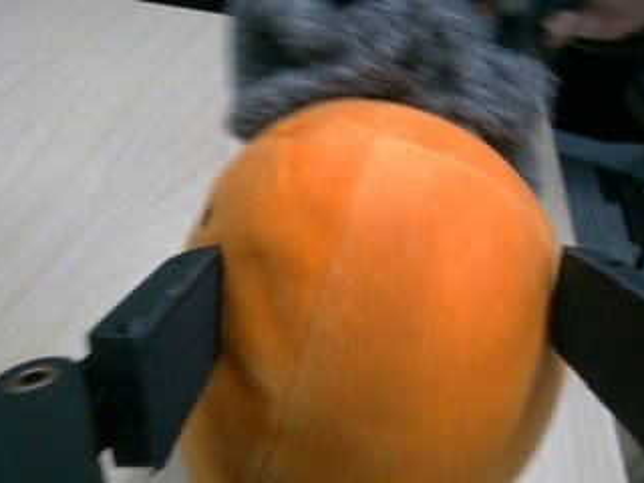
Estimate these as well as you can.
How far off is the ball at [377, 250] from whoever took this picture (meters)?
Around 0.078m.
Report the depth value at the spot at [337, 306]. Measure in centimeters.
I'd say 7.7cm.
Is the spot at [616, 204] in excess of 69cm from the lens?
yes
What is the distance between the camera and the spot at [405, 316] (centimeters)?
The depth is 7.7cm.
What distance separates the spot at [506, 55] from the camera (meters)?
0.135m.
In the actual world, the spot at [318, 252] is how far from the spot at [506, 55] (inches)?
It's about 4.0in.
